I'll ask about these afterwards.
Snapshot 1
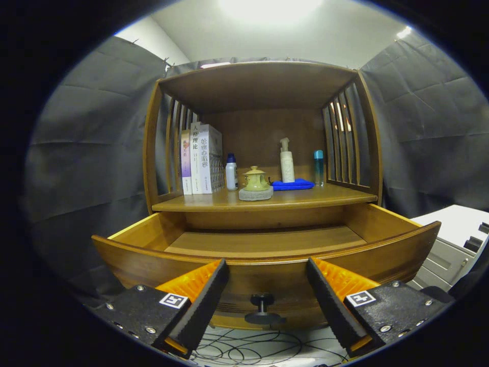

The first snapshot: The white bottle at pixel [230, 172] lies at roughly 55.1 cm from the camera.
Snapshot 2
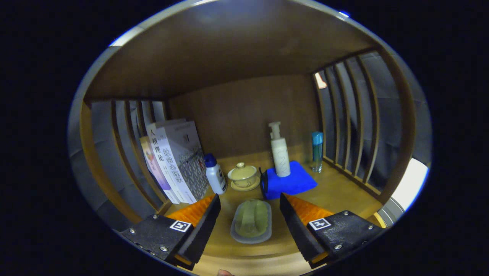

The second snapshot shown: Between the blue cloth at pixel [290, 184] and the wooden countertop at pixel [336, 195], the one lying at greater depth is the blue cloth.
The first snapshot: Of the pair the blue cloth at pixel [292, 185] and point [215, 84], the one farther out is the blue cloth at pixel [292, 185].
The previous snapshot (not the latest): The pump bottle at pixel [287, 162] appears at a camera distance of 56.7 cm.
